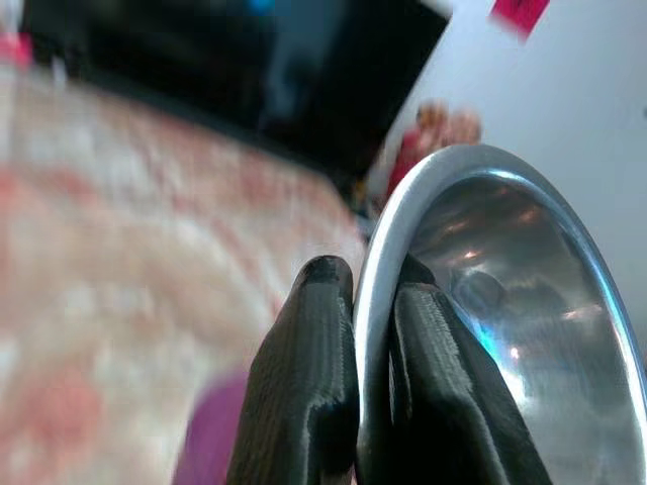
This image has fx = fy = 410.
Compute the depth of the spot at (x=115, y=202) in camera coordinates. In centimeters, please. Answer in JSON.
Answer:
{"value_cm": 44.7}
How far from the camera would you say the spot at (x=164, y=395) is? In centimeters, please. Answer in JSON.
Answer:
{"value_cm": 26.6}
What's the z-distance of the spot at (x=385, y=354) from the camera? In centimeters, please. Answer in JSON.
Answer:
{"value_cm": 7.1}
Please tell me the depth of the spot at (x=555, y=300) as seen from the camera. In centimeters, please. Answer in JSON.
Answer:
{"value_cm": 15.4}
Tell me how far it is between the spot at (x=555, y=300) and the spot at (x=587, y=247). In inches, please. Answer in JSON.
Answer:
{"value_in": 0.9}
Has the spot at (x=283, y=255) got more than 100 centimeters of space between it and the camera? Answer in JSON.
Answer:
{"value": false}
